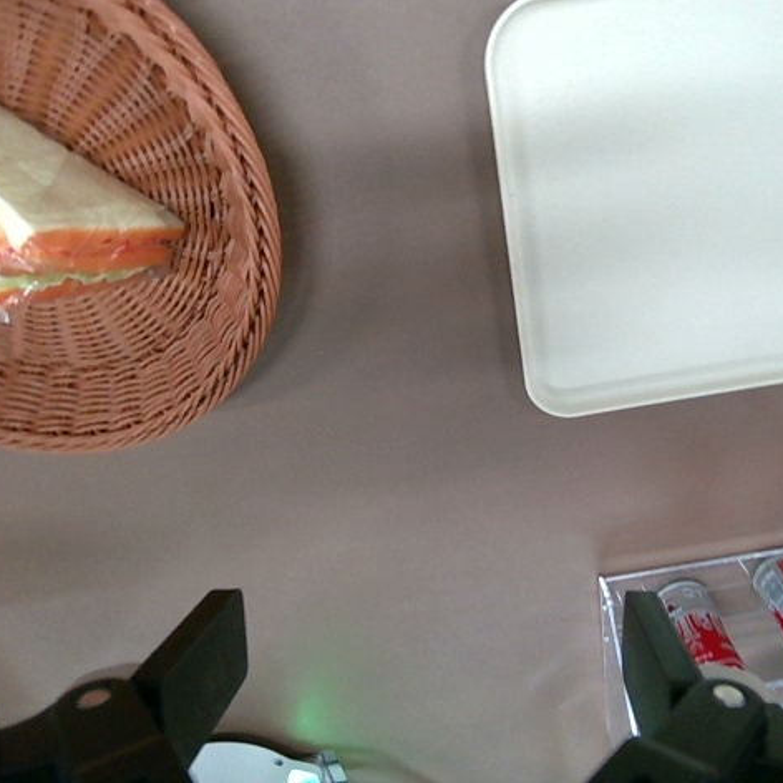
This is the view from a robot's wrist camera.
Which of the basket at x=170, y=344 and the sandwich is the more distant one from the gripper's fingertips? basket
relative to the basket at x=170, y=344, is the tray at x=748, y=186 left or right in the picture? right
